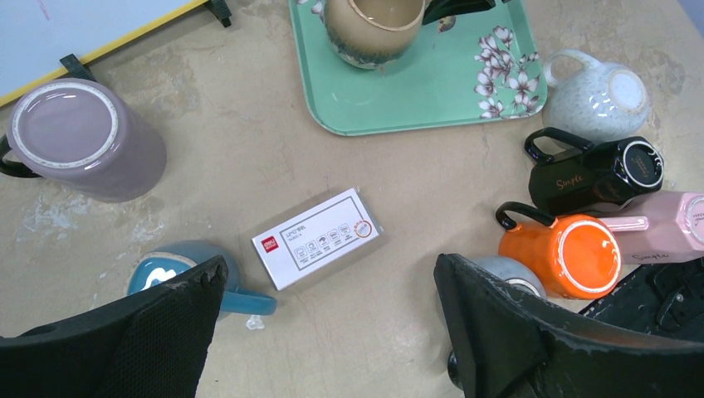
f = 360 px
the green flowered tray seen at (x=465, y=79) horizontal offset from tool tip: right: 14.3 cm
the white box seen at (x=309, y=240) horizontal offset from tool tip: left: 3.8 cm
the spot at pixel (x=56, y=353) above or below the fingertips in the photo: below
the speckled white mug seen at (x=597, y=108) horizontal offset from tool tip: right: 27.0 cm
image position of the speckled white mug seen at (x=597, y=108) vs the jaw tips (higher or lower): higher
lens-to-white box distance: 34.0 cm
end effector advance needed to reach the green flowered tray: 33.3 cm
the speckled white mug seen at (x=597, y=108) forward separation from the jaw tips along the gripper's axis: 25.5 cm
